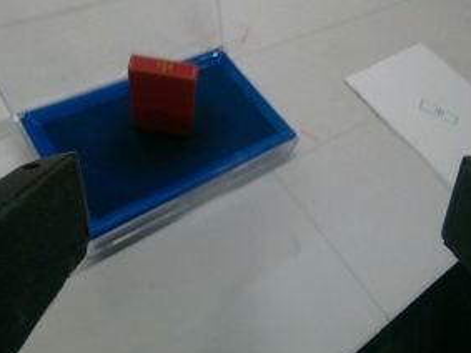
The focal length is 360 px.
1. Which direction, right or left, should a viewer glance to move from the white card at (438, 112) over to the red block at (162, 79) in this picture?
left
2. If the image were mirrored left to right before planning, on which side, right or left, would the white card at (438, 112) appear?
left
